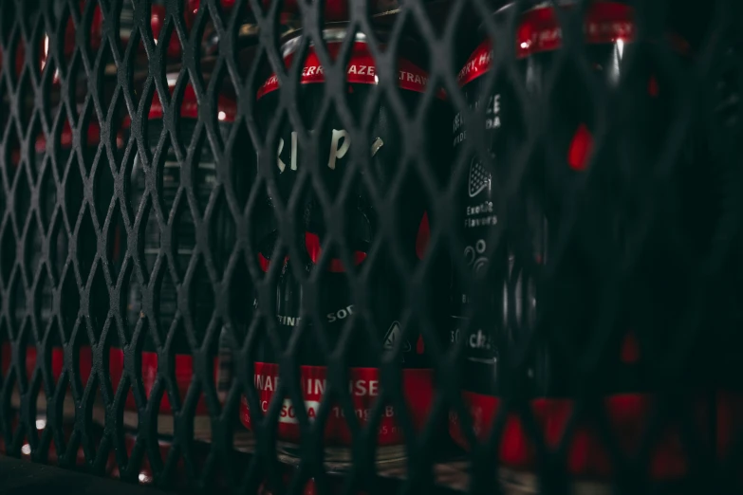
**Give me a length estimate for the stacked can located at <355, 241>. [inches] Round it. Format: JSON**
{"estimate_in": 5}

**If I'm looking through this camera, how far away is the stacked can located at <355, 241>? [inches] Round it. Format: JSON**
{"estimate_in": 9}

